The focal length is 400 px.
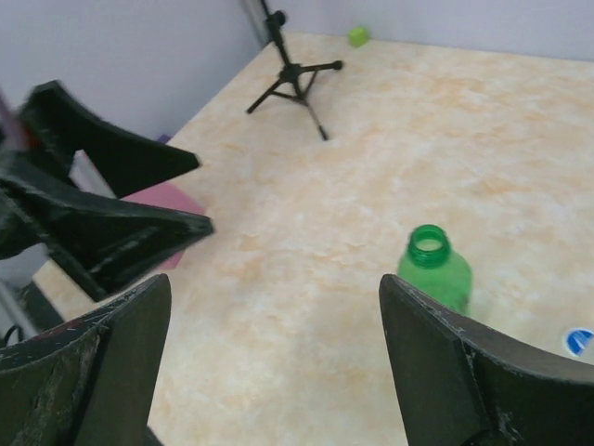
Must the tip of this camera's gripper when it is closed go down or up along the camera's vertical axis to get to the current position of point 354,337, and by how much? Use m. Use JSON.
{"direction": "down", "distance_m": 0.101}

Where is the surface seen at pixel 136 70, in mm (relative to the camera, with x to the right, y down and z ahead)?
(-301, -287, 744)

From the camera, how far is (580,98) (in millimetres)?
520

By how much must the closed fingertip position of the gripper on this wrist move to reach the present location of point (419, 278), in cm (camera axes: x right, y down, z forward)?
(10.0, 2.0, 15.5)

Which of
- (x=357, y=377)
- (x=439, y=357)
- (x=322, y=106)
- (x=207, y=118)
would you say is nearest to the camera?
(x=439, y=357)

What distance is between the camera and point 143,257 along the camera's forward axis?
0.813 ft

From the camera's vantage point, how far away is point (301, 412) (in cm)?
40.0

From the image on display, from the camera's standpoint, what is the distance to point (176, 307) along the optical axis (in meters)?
0.53

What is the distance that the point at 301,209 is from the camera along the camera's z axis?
0.56m

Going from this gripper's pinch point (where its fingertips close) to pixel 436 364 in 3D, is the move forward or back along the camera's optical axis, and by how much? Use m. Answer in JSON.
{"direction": "back", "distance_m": 0.053}

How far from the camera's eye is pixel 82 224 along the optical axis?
216 mm

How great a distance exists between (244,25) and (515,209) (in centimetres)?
70.0

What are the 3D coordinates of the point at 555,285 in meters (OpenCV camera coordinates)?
(0.253, 0.061, 0.395)

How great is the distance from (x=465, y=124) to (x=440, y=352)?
530mm

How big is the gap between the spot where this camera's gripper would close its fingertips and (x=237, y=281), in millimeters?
383

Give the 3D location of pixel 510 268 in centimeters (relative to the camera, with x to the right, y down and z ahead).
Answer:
(22.2, 4.7, 42.0)

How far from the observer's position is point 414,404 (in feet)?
0.36

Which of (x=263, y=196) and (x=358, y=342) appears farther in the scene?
(x=263, y=196)

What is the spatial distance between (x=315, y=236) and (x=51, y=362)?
0.46 meters

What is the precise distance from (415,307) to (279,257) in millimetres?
415

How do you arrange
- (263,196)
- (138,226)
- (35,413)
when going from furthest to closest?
(263,196) > (138,226) > (35,413)

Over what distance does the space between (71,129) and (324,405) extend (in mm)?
332

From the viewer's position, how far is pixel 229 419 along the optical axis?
1.371ft

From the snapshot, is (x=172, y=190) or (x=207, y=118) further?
(x=207, y=118)

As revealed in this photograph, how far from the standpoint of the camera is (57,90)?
270 millimetres

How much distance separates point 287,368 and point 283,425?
56 millimetres

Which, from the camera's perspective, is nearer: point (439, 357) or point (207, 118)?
point (439, 357)
